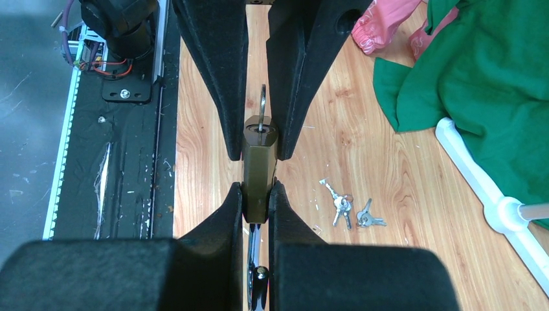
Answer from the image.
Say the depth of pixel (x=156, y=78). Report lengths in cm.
44.1

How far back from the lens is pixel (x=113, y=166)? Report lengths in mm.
396

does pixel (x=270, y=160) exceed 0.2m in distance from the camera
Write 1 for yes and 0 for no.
0

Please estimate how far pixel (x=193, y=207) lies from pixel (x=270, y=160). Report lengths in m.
0.309

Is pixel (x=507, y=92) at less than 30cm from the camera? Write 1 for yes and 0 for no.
0

